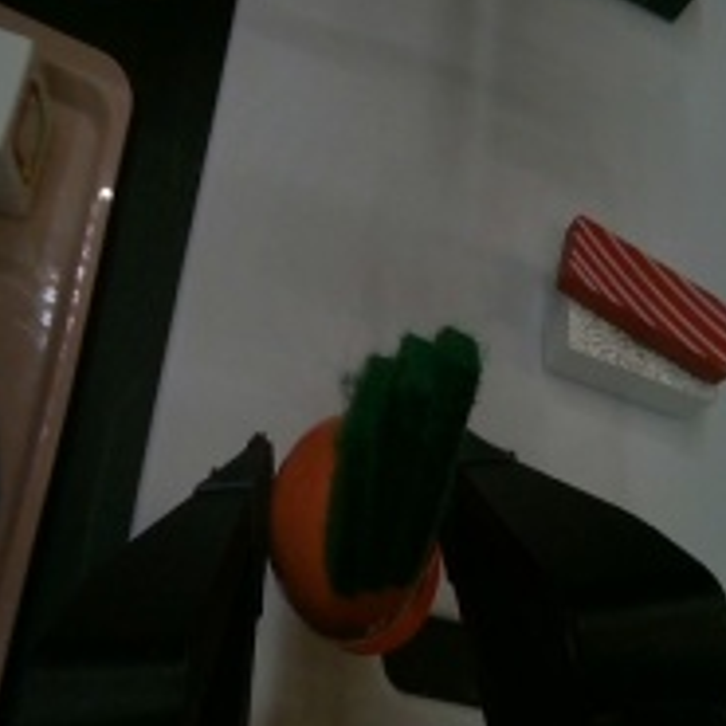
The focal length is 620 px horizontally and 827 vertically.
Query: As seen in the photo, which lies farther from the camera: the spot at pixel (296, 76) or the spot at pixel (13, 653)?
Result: spot at pixel (296, 76)
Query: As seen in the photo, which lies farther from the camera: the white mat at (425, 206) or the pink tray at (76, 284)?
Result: white mat
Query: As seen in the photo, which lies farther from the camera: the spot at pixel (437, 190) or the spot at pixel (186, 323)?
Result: spot at pixel (437, 190)
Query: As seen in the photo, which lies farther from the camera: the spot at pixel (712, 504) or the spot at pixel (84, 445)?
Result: spot at pixel (712, 504)
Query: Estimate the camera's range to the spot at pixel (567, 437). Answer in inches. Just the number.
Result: 10.5
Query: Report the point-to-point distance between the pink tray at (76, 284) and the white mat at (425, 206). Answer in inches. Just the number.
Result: 5.8
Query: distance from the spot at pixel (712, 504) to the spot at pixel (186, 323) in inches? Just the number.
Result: 9.2
